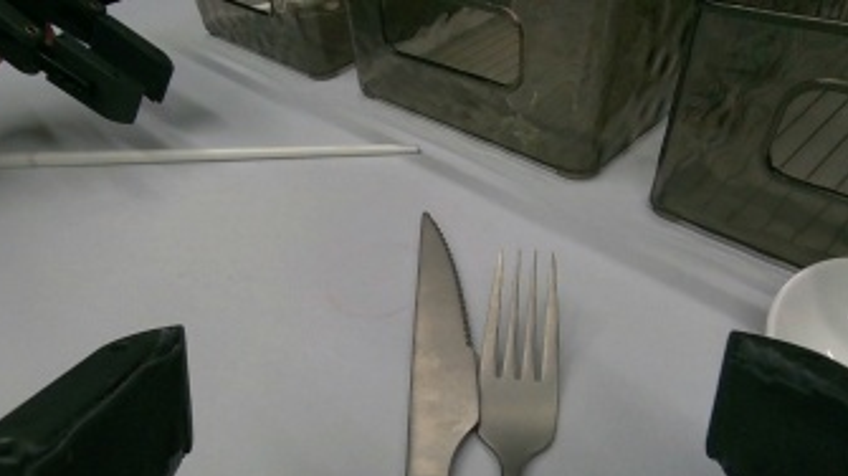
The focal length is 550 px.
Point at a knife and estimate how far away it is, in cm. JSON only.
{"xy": [441, 419], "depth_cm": 16.0}
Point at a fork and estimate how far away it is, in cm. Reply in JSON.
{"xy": [520, 386], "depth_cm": 16.5}
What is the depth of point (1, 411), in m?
0.189
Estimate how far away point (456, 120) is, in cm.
26.0
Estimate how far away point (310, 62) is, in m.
0.322
